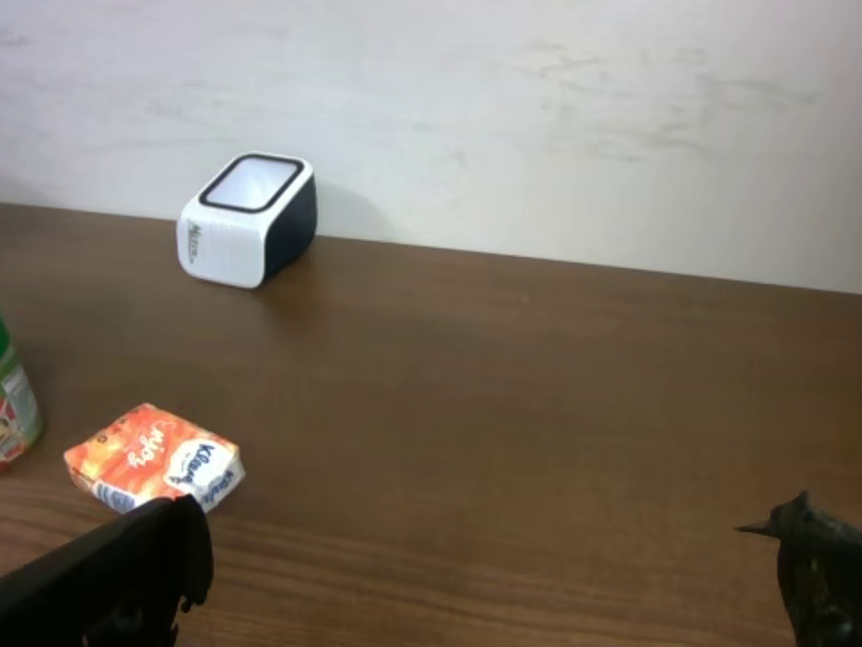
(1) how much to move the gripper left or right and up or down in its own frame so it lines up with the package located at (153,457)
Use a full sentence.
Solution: To line the gripper up with the package located at (153,457) in its own frame, it should move 16.8 centimetres left and 11.6 centimetres down.
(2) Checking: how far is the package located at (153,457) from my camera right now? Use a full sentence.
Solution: The depth of the package located at (153,457) is 29.8 centimetres.
